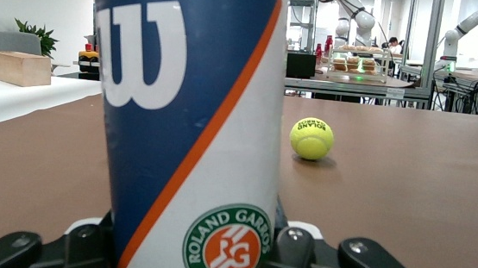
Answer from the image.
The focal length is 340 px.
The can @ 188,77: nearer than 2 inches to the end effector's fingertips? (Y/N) N
